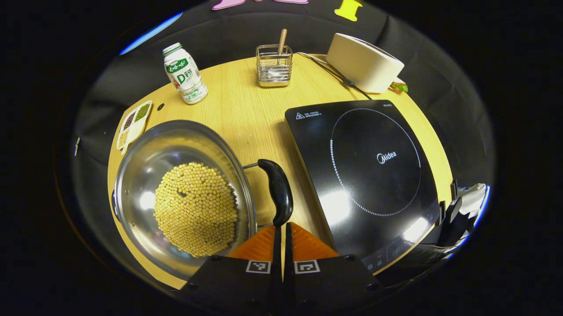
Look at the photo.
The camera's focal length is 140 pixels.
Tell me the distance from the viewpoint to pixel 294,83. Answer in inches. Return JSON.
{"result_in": 11.6}
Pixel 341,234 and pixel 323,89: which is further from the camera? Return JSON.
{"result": "pixel 323,89"}
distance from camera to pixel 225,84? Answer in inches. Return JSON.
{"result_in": 11.7}
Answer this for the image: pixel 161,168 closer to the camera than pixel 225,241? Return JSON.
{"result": false}
